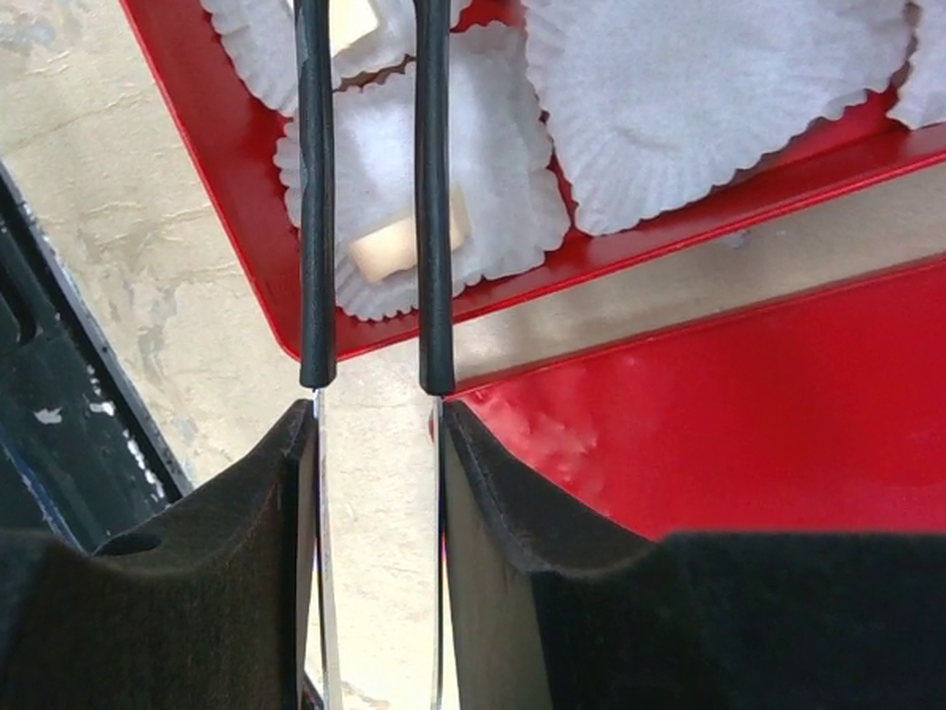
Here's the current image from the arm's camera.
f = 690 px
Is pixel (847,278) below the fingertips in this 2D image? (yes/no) No
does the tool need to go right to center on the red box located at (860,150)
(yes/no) Yes
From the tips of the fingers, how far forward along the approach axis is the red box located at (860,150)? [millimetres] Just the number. 59
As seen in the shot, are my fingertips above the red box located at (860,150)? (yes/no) No
